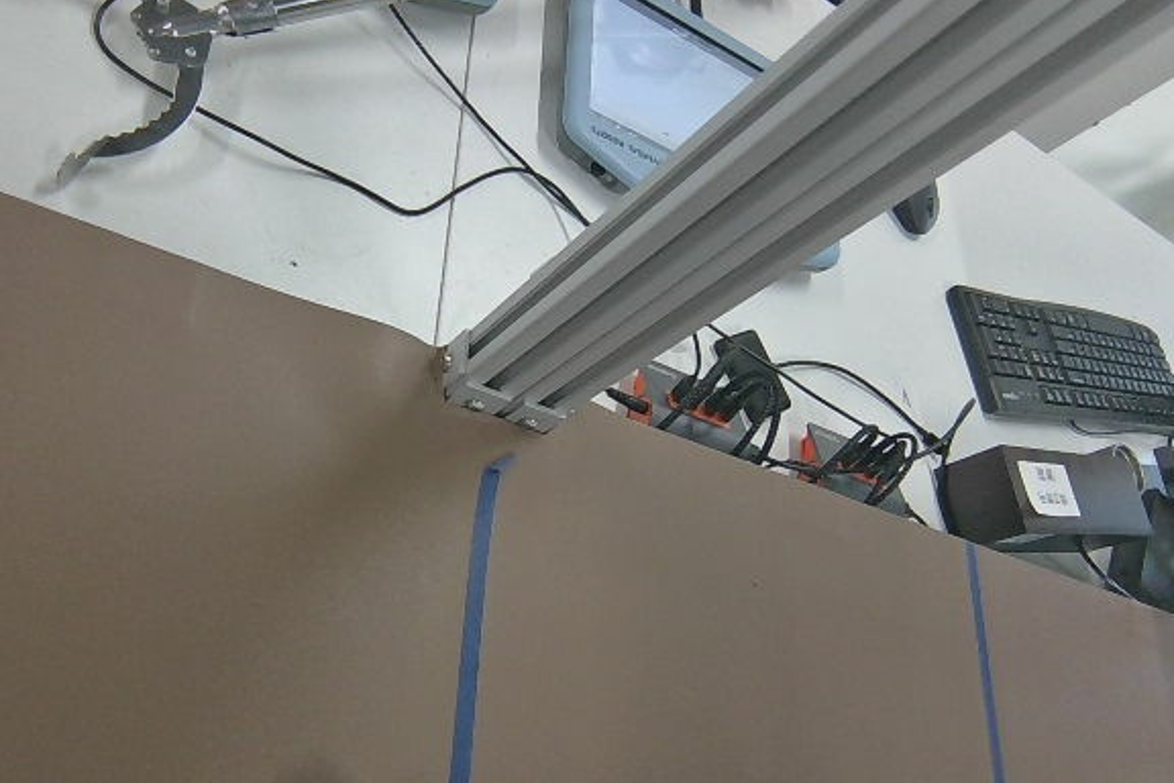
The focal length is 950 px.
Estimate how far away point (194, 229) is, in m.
0.56
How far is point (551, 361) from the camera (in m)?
0.44
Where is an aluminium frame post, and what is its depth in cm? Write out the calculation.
Pixel: (787, 180)
Edges: (753, 84), (847, 233)
Size in the image = sqrt((847 - 753)**2 + (233 - 84)**2) = 176 px
True size ~ 6.3 cm
Distance from the camera = focal length * true size / size in the image = 950 * 6.3 / 176 = 34.0 cm
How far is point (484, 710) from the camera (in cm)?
43.8
